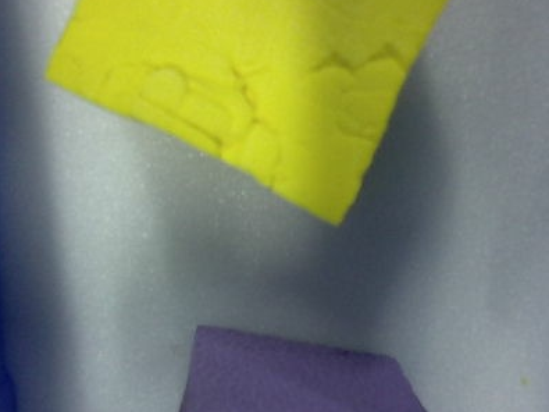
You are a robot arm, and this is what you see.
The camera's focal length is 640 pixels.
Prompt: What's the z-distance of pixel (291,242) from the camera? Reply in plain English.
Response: It's 218 mm away.

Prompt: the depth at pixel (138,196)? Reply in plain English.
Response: Somewhere near 213 mm.

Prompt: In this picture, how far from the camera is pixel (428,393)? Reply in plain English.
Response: Maybe 226 mm.

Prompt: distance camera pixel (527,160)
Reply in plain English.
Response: It's about 215 mm away.

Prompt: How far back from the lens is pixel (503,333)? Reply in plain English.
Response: Roughly 223 mm from the viewpoint.

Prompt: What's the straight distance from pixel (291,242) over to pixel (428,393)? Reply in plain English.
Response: I'd say 74 mm.

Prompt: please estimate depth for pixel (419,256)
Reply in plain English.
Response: I'd estimate 219 mm.

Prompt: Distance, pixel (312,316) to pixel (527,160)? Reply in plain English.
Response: Approximately 89 mm.

